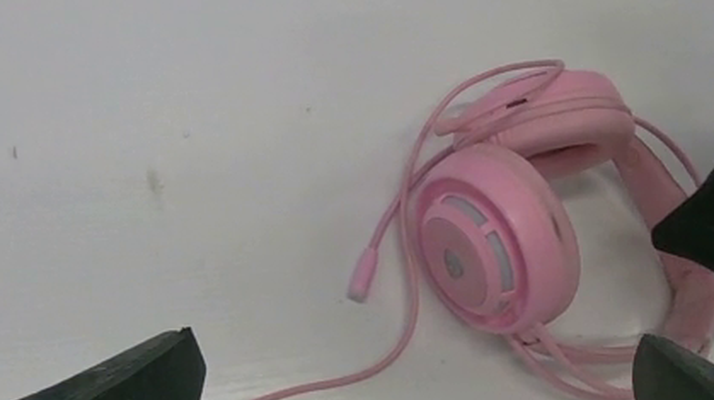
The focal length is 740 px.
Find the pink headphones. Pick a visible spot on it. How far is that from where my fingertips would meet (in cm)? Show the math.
Where the fingertips would meet: at (419, 346), depth ~ 14.9 cm
Pink headphones: at (479, 213), depth ~ 37.5 cm
Forward = object depth - fingertip depth = 37.5 - 14.9 = 22.6 cm
Right of the fingertips ~ 2.3 cm
Down from the fingertips ~ -4.2 cm
Total distance = sqrt(forward**2 + right**2 + down**2) = sqrt(22.6**2 + 2.3**2 + (-4.2)**2) = 23.1 cm
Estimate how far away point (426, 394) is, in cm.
42.5
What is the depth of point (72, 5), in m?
0.44
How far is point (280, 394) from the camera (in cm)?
40.1
